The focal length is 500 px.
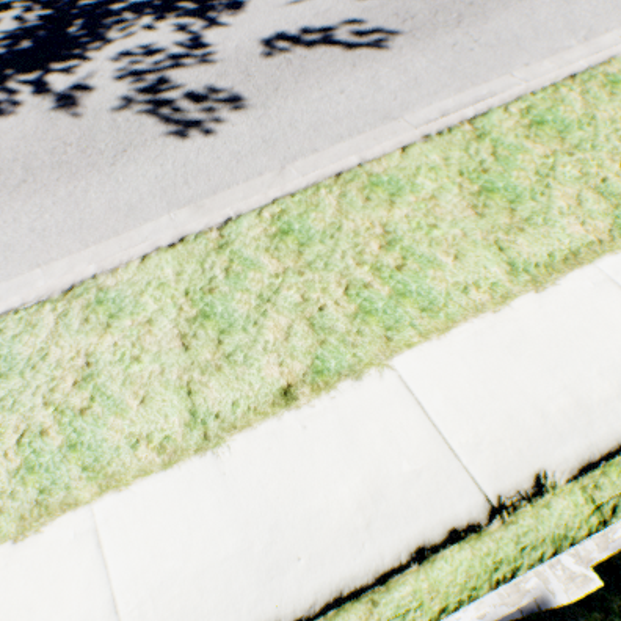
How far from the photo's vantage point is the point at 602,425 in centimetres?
333

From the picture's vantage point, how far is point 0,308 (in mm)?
4079

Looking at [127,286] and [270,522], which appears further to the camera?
[127,286]

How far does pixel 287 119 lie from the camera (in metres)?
5.60

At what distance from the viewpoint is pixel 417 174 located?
4779 millimetres

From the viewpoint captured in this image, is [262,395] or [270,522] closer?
[270,522]

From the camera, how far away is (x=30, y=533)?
2983mm

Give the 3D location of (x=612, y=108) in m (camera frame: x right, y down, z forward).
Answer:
(2.77, -1.87, 5.16)

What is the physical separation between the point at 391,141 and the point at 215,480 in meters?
3.61

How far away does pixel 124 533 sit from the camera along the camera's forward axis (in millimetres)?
2978

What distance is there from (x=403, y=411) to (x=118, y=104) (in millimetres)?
5109

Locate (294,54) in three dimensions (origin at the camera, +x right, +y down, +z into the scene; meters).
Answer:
(-0.25, -3.19, 6.39)

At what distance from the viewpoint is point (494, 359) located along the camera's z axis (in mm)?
3627

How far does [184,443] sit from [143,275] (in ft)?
5.33

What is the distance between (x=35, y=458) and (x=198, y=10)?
6.76 m

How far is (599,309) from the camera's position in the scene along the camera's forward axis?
384 cm

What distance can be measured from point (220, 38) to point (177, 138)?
2151mm

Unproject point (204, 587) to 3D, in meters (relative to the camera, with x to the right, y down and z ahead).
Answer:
(-0.62, 1.61, 2.80)

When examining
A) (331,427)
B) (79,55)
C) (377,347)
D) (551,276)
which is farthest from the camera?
(79,55)

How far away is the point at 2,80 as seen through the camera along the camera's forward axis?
6.58 metres

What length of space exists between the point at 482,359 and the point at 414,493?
1076 mm

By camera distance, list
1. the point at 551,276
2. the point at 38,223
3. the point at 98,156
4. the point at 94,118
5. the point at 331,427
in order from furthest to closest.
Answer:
1. the point at 94,118
2. the point at 98,156
3. the point at 38,223
4. the point at 551,276
5. the point at 331,427

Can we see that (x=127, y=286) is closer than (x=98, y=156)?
Yes
